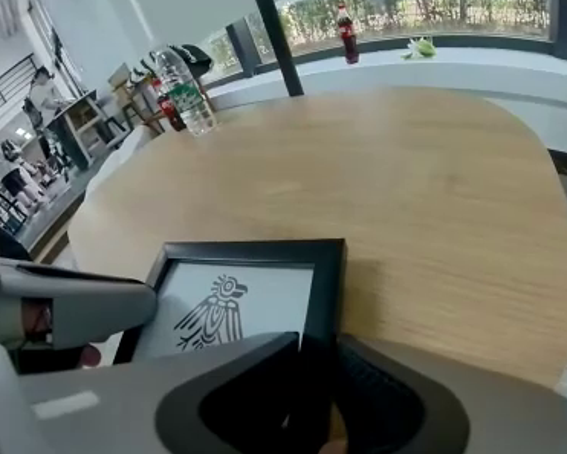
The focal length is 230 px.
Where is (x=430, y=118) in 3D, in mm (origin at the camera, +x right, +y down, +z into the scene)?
(172, -131, 225)

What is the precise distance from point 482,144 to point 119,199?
58.4 centimetres

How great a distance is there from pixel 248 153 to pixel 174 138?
1.271ft

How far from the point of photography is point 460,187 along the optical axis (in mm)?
149

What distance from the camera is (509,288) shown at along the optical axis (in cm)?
9.2

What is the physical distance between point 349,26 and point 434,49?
1.129ft

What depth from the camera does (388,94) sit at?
12.27 inches

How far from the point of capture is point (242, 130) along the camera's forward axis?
0.409 meters

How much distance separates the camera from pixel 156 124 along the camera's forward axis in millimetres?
1745

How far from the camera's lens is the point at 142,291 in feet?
0.440

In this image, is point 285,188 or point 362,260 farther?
point 285,188

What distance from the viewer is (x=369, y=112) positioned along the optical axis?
0.285m

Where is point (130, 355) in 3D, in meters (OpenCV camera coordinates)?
(-0.108, 0.088, 0.137)

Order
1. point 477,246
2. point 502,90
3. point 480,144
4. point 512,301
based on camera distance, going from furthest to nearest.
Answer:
1. point 502,90
2. point 480,144
3. point 477,246
4. point 512,301

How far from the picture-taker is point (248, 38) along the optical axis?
124.5 centimetres

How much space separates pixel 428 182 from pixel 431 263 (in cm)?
7.8

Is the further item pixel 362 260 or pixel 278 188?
pixel 278 188

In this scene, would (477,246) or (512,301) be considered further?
(477,246)

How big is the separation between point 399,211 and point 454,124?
0.152 meters

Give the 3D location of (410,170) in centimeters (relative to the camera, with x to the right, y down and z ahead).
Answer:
(11.2, -5.1, 18.2)

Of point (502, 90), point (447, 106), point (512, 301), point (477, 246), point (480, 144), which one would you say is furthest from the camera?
point (502, 90)

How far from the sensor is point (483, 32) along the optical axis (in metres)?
0.540

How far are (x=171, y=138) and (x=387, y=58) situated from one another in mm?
840
